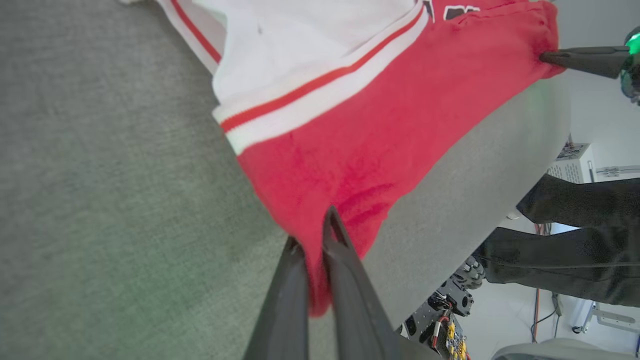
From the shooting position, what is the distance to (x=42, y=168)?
10.0 cm

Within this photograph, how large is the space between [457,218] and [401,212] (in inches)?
3.15

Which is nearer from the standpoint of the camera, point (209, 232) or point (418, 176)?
point (209, 232)

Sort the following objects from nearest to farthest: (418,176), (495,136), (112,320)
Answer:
(112,320) → (418,176) → (495,136)

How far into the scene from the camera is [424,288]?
0.216 m

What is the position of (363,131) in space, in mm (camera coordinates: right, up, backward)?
(30, 27, -162)

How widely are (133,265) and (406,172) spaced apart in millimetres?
171

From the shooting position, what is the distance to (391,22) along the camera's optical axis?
0.178 m

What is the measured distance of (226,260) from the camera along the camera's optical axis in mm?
132

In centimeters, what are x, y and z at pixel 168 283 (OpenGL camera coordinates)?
(-7.4, -5.5, -11.9)

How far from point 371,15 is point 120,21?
0.487 feet

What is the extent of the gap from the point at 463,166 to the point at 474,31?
0.129 m

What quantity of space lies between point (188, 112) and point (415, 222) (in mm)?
184

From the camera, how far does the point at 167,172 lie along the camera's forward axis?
120 mm

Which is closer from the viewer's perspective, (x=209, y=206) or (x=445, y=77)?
(x=209, y=206)

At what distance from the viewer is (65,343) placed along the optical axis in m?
0.101

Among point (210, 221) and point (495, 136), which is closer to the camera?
point (210, 221)

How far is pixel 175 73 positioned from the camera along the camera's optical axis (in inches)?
4.93

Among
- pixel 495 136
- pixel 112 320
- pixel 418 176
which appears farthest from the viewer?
pixel 495 136

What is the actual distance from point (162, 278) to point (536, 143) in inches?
17.40

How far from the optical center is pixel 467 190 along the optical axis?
0.242 meters

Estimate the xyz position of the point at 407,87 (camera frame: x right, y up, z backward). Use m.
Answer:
(0.068, 0.065, -0.185)

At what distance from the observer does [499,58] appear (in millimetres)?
245
